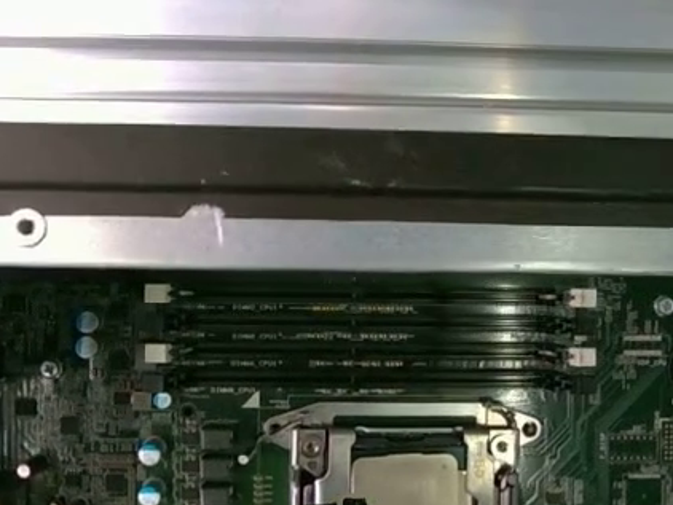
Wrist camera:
(1) Can you tell if the spot at (x=66, y=403) is closer to the camera than the case wall near (x=303, y=238)? True or false?
Solution: false
(2) Give me the range from the camera to the spot at (x=590, y=142). A rough figure will do. Tell me briefly.
Solution: Roughly 86 mm.
(3) How far off is the case wall near (x=303, y=238) from the spot at (x=543, y=389)? A rough figure will do. Answer in a sentence.
Solution: I'd say 183 mm.
